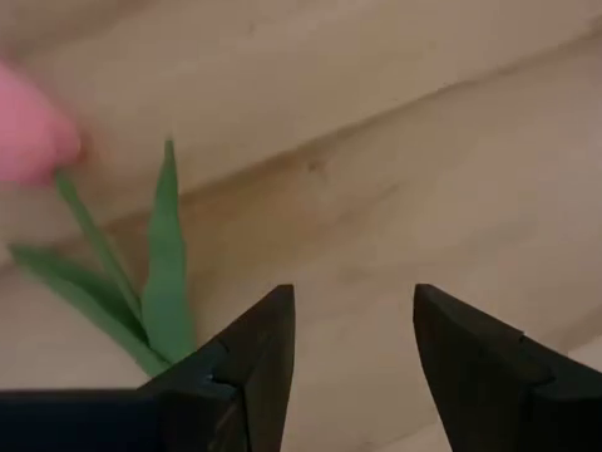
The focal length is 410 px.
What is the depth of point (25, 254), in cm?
15.6
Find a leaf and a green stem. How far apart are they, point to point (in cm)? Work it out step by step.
Leaf: pixel (48, 265), depth ≈ 15.7 cm
Green stem: pixel (95, 237), depth ≈ 16.1 cm
Gap across the image ≈ 2.0 cm
Depth gap = 16.1 − 15.7 = 0.4 cm
Total distance = √(gap across the image² + depth gap²) = √(2.0² + 0.4²) = 2.0 cm
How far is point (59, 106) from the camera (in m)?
0.156
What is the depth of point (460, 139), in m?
0.185
